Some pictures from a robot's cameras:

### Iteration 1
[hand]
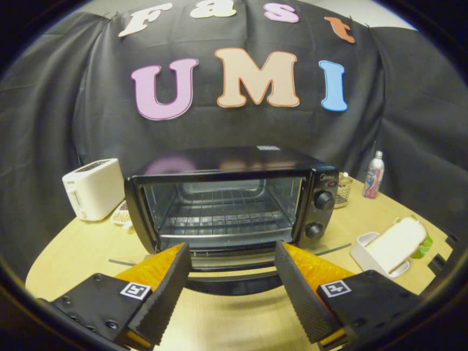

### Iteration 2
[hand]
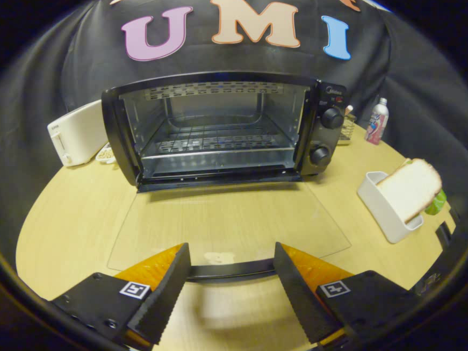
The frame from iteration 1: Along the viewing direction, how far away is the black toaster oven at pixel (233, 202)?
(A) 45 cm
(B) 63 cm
(A)
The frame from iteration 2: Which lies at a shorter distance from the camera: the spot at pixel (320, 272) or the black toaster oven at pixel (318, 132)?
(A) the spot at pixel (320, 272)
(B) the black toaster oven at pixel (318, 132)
(A)
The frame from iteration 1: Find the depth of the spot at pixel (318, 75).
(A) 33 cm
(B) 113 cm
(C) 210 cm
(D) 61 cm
(D)
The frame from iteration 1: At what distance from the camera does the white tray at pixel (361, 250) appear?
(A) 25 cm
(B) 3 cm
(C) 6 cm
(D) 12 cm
(A)
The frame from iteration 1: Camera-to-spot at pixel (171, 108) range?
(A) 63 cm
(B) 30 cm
(A)
